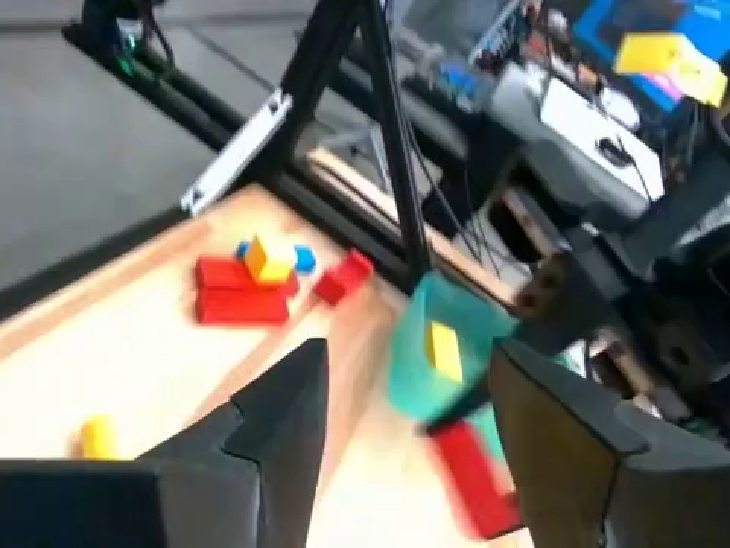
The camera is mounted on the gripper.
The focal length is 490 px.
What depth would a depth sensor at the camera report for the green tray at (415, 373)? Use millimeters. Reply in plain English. 404 mm or so.
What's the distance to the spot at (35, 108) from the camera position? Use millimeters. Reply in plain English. About 1685 mm from the camera.
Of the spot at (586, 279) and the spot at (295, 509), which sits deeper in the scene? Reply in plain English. The spot at (586, 279) sits farther back.
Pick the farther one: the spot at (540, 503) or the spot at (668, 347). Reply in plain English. The spot at (668, 347), it's more distant.
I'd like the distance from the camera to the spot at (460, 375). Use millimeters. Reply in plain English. I'd say 446 mm.
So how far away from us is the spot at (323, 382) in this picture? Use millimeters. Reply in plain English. Close to 95 mm.
